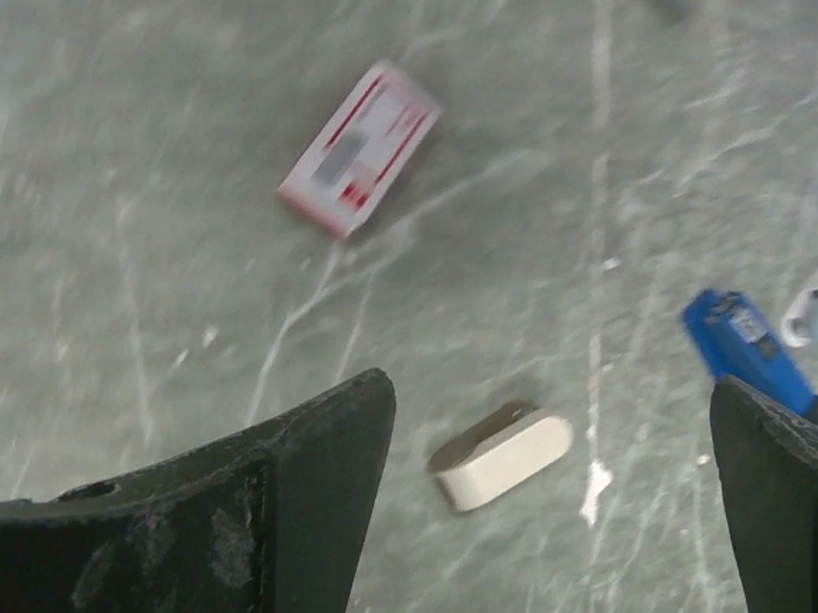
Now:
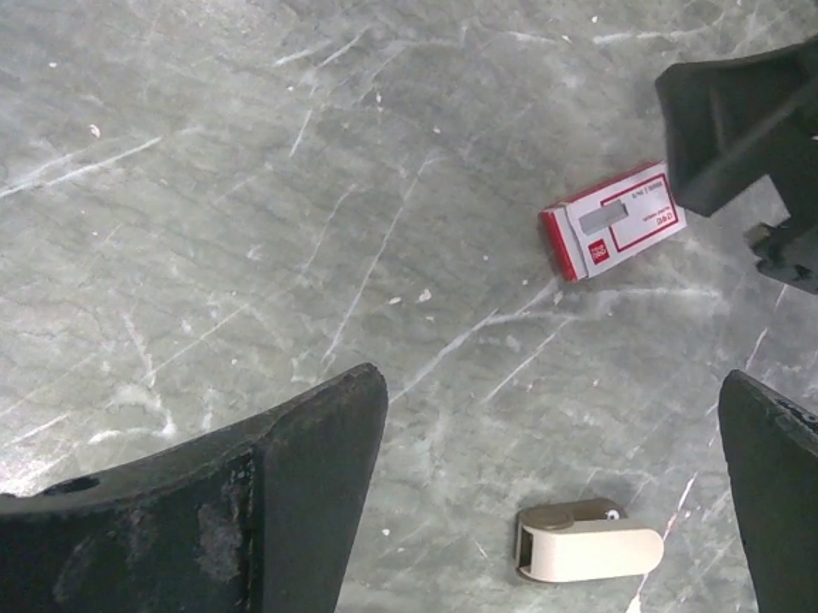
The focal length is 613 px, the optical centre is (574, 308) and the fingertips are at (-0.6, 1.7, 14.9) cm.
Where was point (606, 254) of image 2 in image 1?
[365, 193]
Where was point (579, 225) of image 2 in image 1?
[318, 183]
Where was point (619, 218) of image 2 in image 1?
[357, 151]
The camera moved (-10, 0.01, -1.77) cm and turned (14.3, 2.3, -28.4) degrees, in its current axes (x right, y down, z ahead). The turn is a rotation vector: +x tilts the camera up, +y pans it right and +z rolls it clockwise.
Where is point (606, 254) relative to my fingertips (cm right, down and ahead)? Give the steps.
In image 1: (365, 193)
Lens distortion: small
Corrected for the turn = (365, 193) rotated by (-14.3, -2.3, 28.4) degrees = (388, 251)
Disparity in x = 388 - 606 = -218 px
Pixels from centre = 388 - 574 = -186 px
Depth = (focal length * move right - pixels from centre * move ahead) / disparity = (613 * (-10) - (-186) * (-1.77)) / (-218) = (-6130 - 329.22) / (-218) = -6459.22 / (-218) = 29.6 cm
Right of the camera = (x - centre x) * depth / focal length = (606 - 574) * 29.6 / 613 = 1.5 cm
Down from the camera = (y - centre y) * depth / focal length = (254 - 308) * 29.6 / 613 = -2.6 cm
Offset = (right, down, depth) - fingertips = (1.5, -2.6, 29.6) - (-0.6, 1.7, 14.9) = (2.1, -4.3, 14.7) cm
Between the fingers? no
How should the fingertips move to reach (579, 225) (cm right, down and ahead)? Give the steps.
In image 1: (318, 183)
Lens distortion: small
Corrected for the turn = (318, 183) rotated by (-14.3, -2.3, 28.4) degrees = (353, 222)
Disparity in x = 353 - 579 = -226 px
Pixels from centre = 353 - 574 = -221 px
Depth = (focal length * move right - pixels from centre * move ahead) / disparity = (613 * (-10) - (-221) * (-1.77)) / (-226) = (-6130 - 391.17) / (-226) = -6521.17 / (-226) = 28.9 cm
Right of the camera = (x - centre x) * depth / focal length = (579 - 574) * 28.9 / 613 = 0.2 cm
Down from the camera = (y - centre y) * depth / focal length = (225 - 308) * 28.9 / 613 = -3.9 cm
Offset = (right, down, depth) - fingertips = (0.2, -3.9, 28.9) - (-0.6, 1.7, 14.9) = (0.8, -5.6, 14.0) cm
Between the fingers? no
